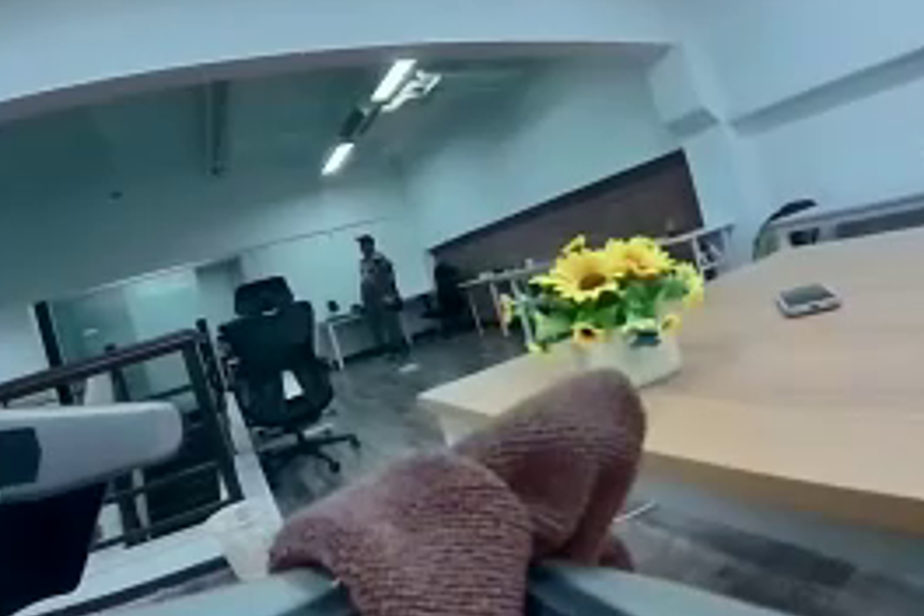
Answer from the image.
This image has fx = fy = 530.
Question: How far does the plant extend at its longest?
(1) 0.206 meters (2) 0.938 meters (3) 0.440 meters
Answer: 1

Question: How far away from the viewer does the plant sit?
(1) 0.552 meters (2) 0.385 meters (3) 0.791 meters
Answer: 1

